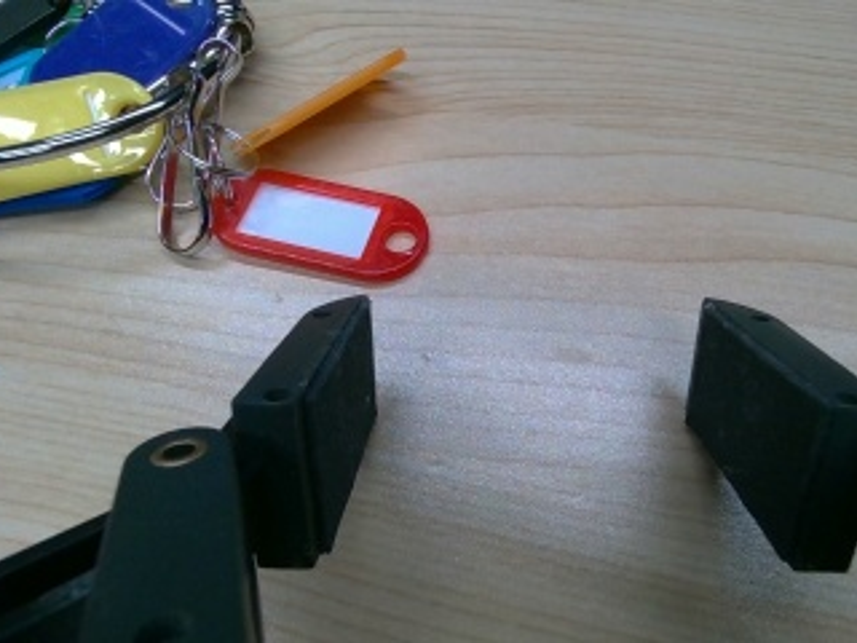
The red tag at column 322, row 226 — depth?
12.6 centimetres
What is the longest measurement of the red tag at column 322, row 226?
4.7 centimetres
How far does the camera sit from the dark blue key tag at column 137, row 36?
13.3 centimetres
